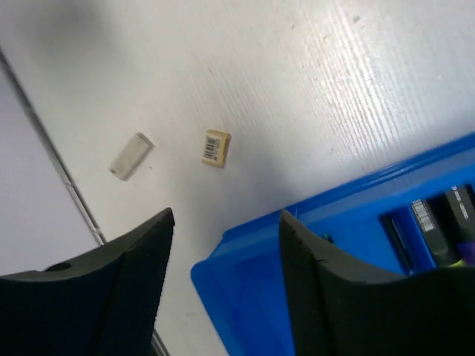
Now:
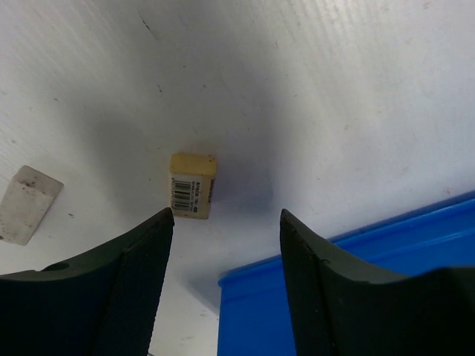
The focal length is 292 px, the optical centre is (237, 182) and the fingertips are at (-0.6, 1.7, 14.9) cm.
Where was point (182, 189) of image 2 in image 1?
[210, 143]
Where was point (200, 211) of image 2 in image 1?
[218, 159]
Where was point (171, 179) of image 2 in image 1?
[206, 136]
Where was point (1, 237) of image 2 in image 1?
[114, 171]
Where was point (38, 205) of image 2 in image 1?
[140, 150]
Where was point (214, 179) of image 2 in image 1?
[229, 139]
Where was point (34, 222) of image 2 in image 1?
[134, 164]
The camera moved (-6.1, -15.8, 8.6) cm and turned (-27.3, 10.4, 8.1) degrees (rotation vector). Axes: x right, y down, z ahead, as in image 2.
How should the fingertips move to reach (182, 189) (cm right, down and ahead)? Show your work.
Same point in image 1: (210, 143)
Lens distortion: small
With the camera's turn undone = (210, 143) rotated by (27.3, -10.4, -8.1) degrees = (124, -17)
Disparity in y = -17 − 189 = -206 px
Pixels from centre = -17 − 182 = -199 px
Depth = (focal length × move down − pixels from centre × move ahead) ÷ disparity = (292 × (-15.8) − (-199) × 8.6) ÷ (-206) = (-4613.6 − (-1711.4)) ÷ (-206) = -2902.2 ÷ (-206) = 14.1 cm
Right of the camera = (x − centre x) × depth ÷ focal length = (182 − 237) × 14.1 ÷ 292 = -2.7 cm
Down from the camera = (y − centre y) × depth ÷ focal length = (189 − 182) × 14.1 ÷ 292 = 0.3 cm
From the fingertips = (right, down, depth) − fingertips = (-2.7, 0.3, 14.1) − (-0.6, 1.7, 14.9) = (-2.1, -1.4, -0.8) cm
Between the fingers? maybe
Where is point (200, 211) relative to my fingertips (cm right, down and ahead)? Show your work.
Same point in image 1: (218, 159)
Lens distortion: small
With the camera's turn undone = (218, 159) rotated by (27.3, -10.4, -8.1) degrees = (139, 6)
Disparity in y = 6 − 211 = -205 px
Pixels from centre = 6 − 182 = -176 px
Depth = (focal length × move down − pixels from centre × move ahead) ÷ disparity = (292 × (-15.8) − (-176) × 8.6) ÷ (-205) = (-4613.6 − (-1513.6)) ÷ (-205) = -3100 ÷ (-205) = 15.1 cm
Right of the camera = (x − centre x) × depth ÷ focal length = (200 − 237) × 15.1 ÷ 292 = -1.9 cm
Down from the camera = (y − centre y) × depth ÷ focal length = (211 − 182) × 15.1 ÷ 292 = 1.5 cm
From the fingertips = (right, down, depth) − fingertips = (-1.9, 1.5, 15.1) − (-0.6, 1.7, 14.9) = (-1.3, -0.2, 0.2) cm
Between the fingers? yes
